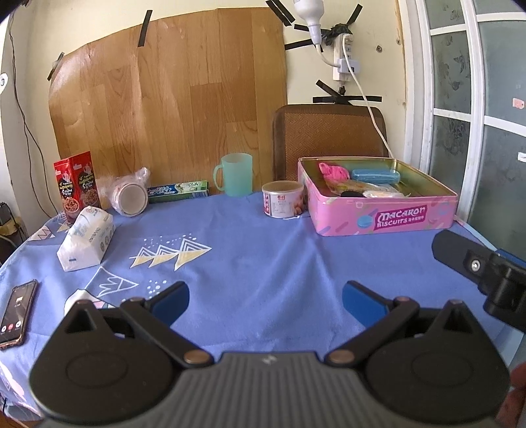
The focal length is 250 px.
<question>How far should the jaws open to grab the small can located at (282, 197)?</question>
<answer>7.7 centimeters</answer>
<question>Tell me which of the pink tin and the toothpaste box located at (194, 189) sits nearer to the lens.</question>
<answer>The pink tin</answer>
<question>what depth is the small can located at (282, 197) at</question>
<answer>45.2 centimeters</answer>
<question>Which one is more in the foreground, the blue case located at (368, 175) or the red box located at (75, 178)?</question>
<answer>The red box</answer>
